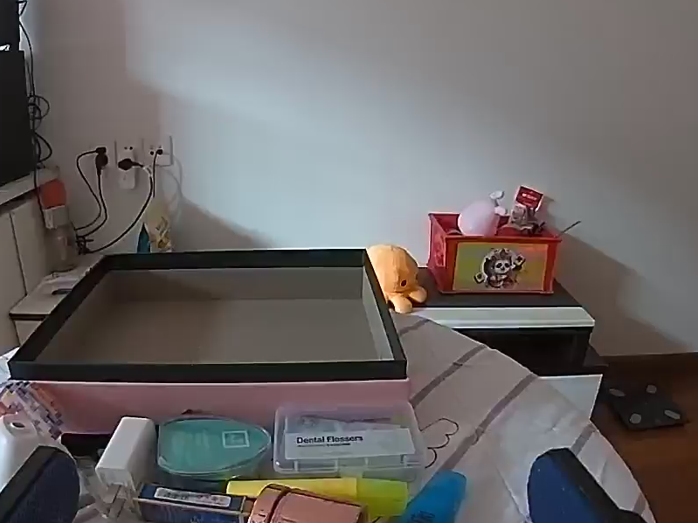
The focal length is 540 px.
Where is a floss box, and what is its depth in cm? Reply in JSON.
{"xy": [349, 446], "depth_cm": 30.9}
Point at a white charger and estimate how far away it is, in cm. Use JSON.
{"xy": [124, 455], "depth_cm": 29.5}
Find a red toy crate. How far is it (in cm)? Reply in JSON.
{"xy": [494, 254], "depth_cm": 132.2}
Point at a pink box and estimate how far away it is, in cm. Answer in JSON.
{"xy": [223, 398], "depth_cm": 34.7}
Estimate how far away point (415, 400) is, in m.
0.40
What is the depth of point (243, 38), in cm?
133.5
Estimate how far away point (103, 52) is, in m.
1.35
